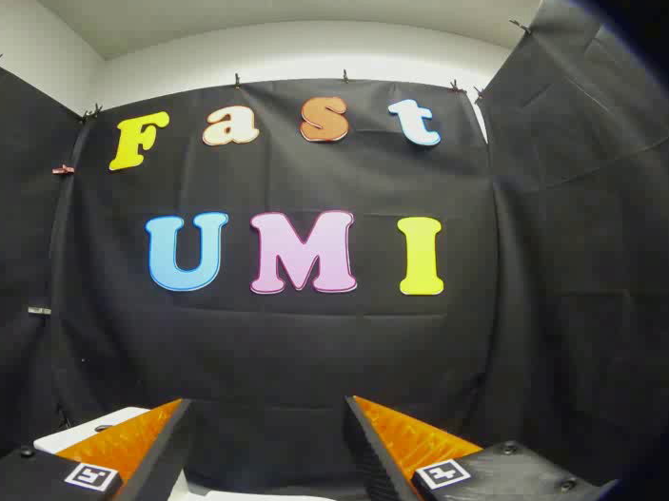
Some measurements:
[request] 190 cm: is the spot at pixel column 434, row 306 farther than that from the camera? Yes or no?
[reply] no
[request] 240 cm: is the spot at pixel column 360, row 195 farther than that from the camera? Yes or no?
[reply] no
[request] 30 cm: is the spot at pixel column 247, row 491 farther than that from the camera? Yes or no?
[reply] yes
